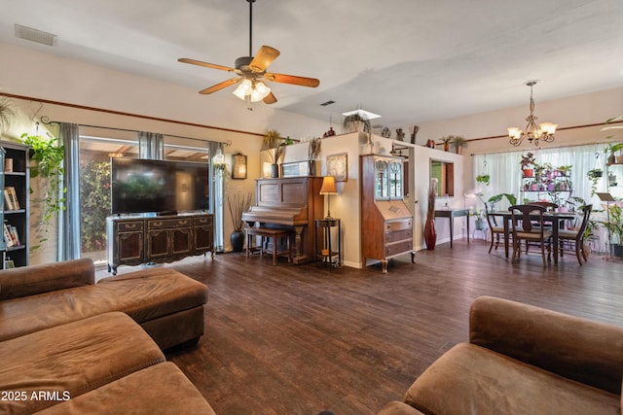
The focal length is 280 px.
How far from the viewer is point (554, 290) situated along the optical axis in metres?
3.49

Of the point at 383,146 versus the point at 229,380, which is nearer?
the point at 229,380

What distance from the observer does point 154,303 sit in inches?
79.7

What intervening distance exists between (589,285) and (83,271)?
563 cm

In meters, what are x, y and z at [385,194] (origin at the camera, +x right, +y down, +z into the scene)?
(1.25, -0.21, 4.77)

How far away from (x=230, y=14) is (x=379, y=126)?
6.01 m

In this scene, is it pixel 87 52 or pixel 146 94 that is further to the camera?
pixel 146 94

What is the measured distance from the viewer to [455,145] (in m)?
7.51

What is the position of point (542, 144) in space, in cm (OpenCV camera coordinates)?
(524, -143, 645)

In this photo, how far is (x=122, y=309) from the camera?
1883 millimetres

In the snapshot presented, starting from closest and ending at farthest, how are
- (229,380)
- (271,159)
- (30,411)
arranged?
(30,411)
(229,380)
(271,159)

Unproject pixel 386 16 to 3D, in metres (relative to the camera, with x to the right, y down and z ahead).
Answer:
(0.84, -2.14, 3.18)

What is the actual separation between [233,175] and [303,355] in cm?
461

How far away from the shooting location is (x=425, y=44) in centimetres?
382

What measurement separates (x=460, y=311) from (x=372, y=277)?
1.42 m

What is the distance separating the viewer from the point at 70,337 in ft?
4.76

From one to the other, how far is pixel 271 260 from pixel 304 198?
1304 millimetres

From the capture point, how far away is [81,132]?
447 centimetres

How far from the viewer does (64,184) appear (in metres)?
4.23

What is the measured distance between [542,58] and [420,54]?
1.93m

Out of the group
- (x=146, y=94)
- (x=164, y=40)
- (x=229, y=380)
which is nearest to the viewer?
(x=229, y=380)

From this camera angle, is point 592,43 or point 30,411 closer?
point 30,411

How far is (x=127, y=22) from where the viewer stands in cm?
333
